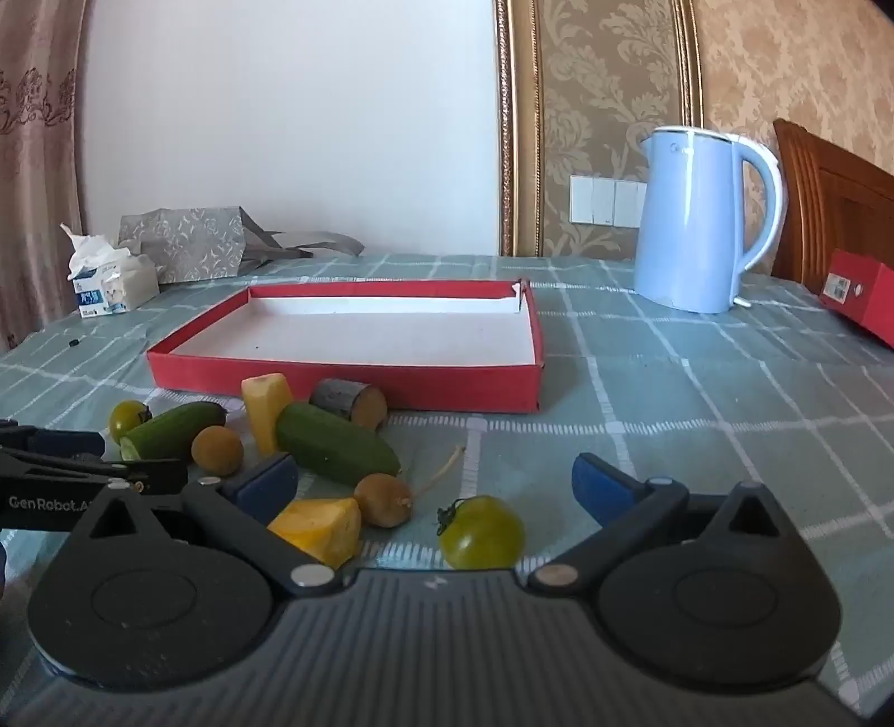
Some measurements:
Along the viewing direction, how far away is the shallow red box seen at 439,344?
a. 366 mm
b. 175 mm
a.

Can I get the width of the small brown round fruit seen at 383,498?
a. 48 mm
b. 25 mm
b.

